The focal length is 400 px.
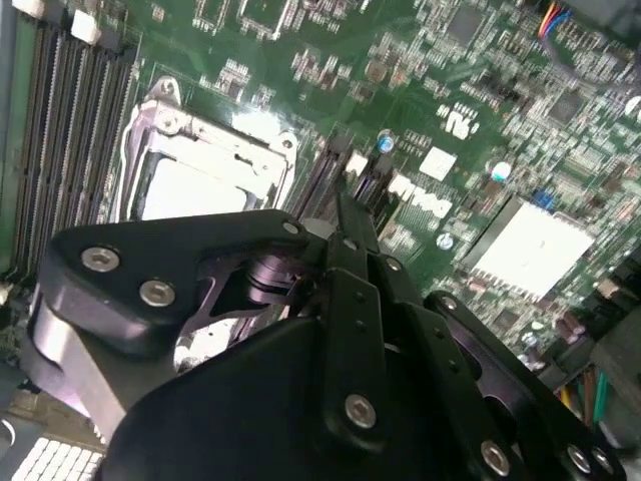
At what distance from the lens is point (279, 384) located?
2.82 inches

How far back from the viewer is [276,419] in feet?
0.212

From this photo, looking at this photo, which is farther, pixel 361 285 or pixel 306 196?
pixel 306 196

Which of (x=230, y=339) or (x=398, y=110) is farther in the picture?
(x=230, y=339)

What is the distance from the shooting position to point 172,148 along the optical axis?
0.176 meters

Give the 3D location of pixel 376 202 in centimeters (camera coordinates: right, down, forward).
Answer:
(2.7, -1.6, 18.6)

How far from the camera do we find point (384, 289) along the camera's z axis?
0.119 m

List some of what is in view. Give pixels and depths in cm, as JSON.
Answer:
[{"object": "socket", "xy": [201, 170], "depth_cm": 18.1}]

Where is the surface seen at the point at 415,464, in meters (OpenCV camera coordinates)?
(0.016, 0.038, 0.066)

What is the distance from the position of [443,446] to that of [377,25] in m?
0.149

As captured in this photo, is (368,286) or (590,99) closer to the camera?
(368,286)

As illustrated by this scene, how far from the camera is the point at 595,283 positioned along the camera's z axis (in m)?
0.214

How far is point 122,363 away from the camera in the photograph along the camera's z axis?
0.069m

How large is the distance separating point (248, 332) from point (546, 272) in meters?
0.164

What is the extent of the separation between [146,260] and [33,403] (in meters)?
0.229

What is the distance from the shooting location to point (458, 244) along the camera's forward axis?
20.4cm

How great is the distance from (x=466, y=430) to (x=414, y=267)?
0.145 m

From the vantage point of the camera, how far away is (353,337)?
0.082 metres
